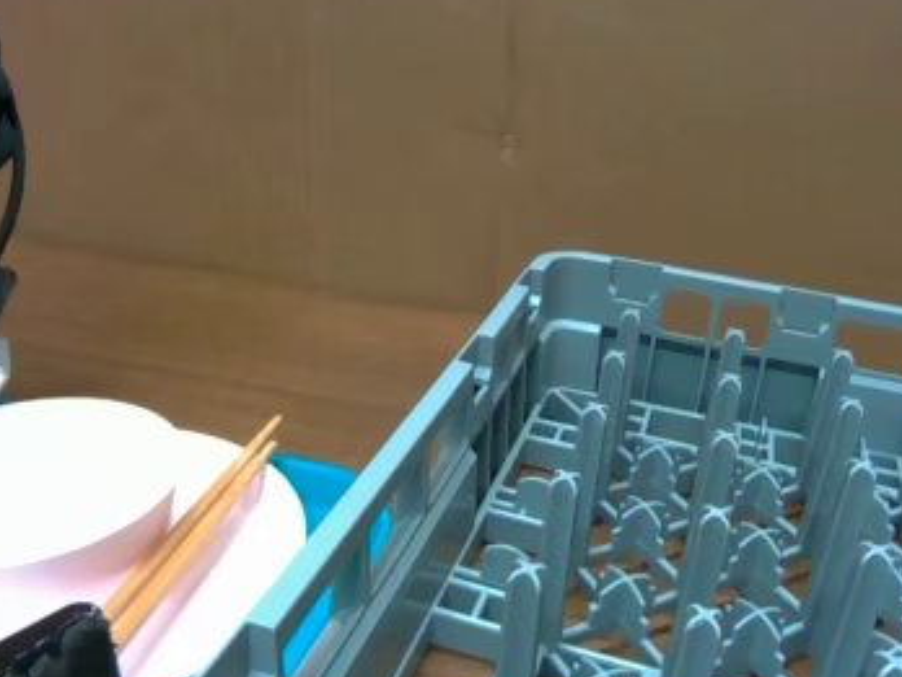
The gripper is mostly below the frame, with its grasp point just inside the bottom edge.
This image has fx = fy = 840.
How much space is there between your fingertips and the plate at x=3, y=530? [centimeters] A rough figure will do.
28

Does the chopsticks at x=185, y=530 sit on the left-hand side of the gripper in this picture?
yes

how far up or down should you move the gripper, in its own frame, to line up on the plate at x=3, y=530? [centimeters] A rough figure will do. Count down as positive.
11

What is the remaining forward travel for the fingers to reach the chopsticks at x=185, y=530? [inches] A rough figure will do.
8

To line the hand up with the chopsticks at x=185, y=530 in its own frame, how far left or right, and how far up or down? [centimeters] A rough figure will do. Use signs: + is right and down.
[-13, 14]

